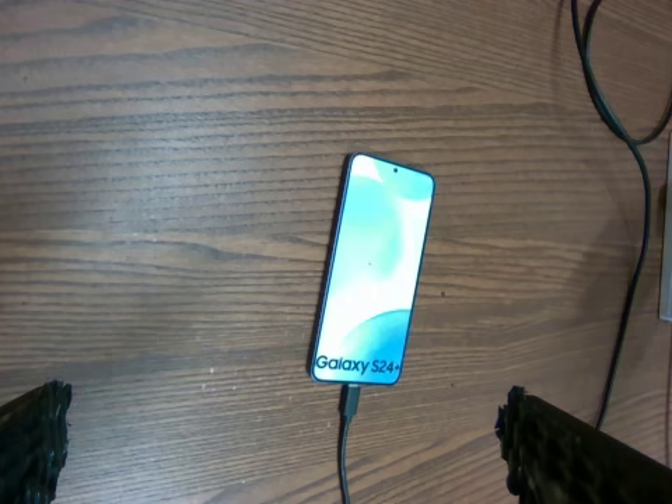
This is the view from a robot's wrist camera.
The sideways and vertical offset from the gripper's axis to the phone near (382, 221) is 6 cm right and 5 cm down.
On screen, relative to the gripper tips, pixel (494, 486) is lower.
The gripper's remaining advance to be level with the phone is 22 cm.
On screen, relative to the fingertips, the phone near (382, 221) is higher.
